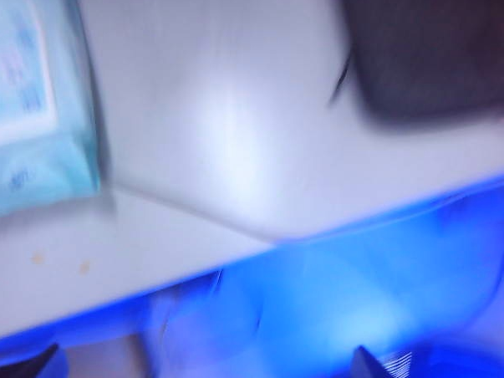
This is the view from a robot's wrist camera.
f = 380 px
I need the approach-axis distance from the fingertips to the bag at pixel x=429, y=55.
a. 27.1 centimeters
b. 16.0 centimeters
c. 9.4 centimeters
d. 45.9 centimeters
a.
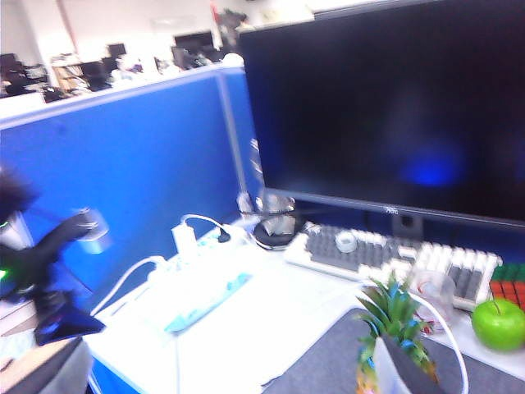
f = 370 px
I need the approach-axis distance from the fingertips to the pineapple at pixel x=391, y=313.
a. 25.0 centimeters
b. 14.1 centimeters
a.
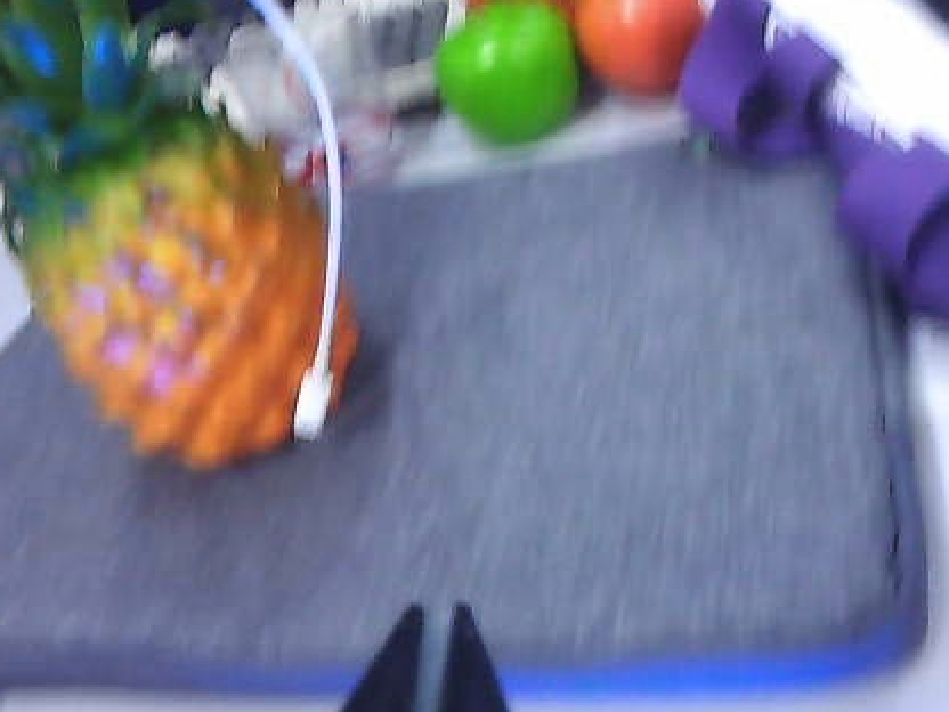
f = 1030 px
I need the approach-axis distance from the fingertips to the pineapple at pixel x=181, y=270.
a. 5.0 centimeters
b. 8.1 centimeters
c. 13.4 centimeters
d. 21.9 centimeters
d.
